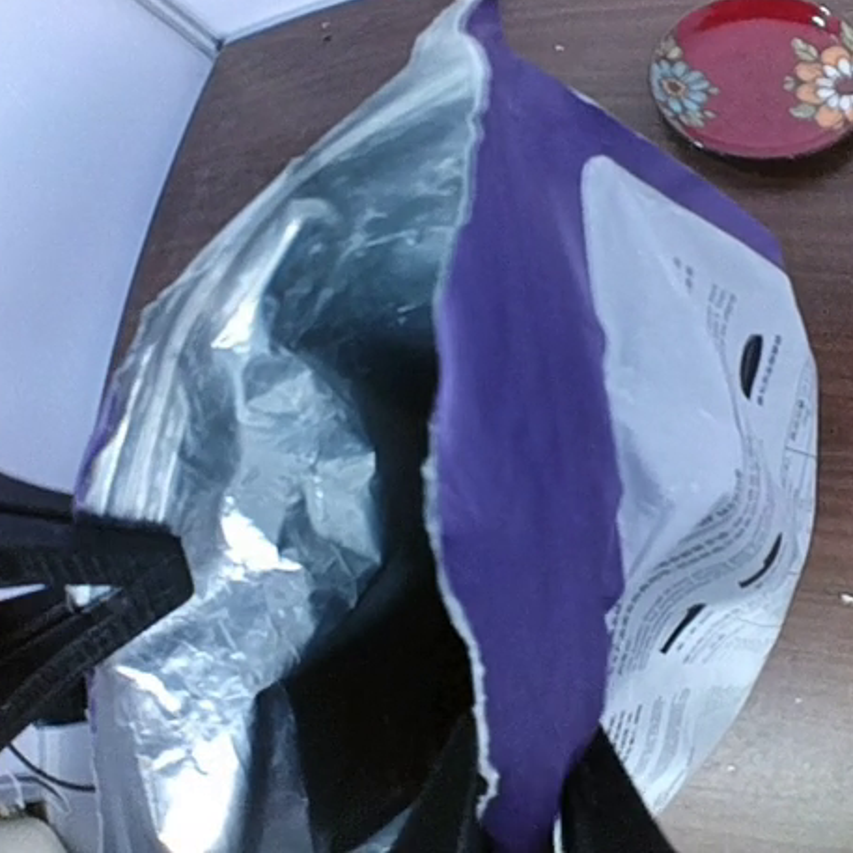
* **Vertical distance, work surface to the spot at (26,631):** 30.6 cm
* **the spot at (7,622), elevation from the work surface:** 30.8 cm
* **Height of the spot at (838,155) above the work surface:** 0.0 cm
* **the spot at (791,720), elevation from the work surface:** 0.0 cm
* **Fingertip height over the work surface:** 27.6 cm
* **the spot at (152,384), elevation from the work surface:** 29.8 cm
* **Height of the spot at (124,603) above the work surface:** 29.5 cm
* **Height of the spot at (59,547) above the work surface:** 31.2 cm
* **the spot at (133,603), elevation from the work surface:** 29.4 cm
